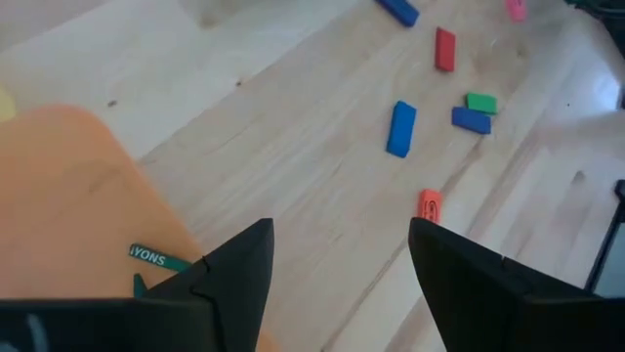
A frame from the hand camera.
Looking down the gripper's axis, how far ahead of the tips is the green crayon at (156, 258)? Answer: About 7.2 centimetres, forward only.
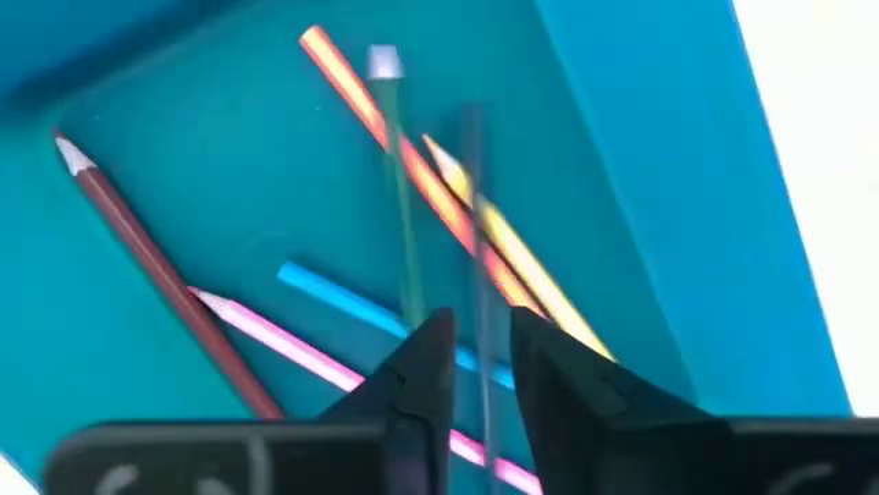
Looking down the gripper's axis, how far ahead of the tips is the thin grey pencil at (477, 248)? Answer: About 5.0 centimetres, forward only.
